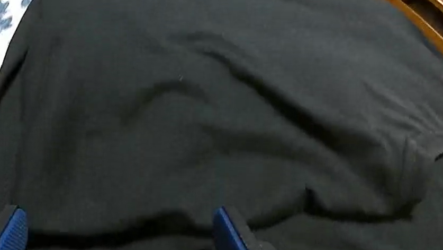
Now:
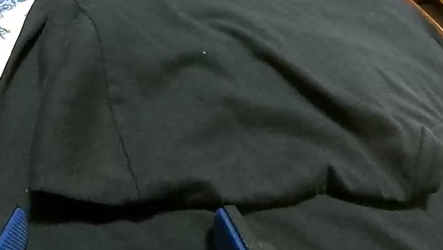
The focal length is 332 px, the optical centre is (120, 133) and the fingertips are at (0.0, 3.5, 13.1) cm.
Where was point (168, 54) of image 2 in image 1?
[147, 81]
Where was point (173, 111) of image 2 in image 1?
[152, 138]
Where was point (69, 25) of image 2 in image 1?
[49, 56]
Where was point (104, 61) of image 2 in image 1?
[83, 92]
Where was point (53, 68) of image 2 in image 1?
[34, 103]
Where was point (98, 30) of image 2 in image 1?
[77, 60]
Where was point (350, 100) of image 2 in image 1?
[331, 117]
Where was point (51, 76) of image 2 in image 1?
[31, 112]
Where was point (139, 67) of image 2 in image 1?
[119, 96]
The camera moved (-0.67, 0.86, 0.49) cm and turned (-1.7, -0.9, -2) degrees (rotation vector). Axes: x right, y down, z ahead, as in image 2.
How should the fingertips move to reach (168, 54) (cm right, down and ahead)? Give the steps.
In image 1: (147, 81)
Lens distortion: too large to triangulate
Depth by eye ≈ 16.0 cm
Right of the camera = (x - centre x) · depth / focal length = (168 - 120) · 16.0 / 332 = 2.3 cm
Down from the camera = (y - centre y) · depth / focal length = (54 - 133) · 16.0 / 332 = -3.8 cm
From the fingertips = (right, down, depth) - fingertips = (2.3, -3.8, 16.0) - (0.0, 3.5, 13.1) = (2.3, -7.3, 2.9) cm
Between the fingers? no
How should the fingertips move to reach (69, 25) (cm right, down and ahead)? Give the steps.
In image 1: (49, 56)
Lens distortion: too large to triangulate
Depth by eye ≈ 17.0 cm
Right of the camera ≈ -2.7 cm
Down from the camera ≈ -5.8 cm
From the fingertips = (right, down, depth) - fingertips = (-2.7, -5.8, 17.0) - (0.0, 3.5, 13.1) = (-2.7, -9.3, 3.9) cm
Between the fingers? no
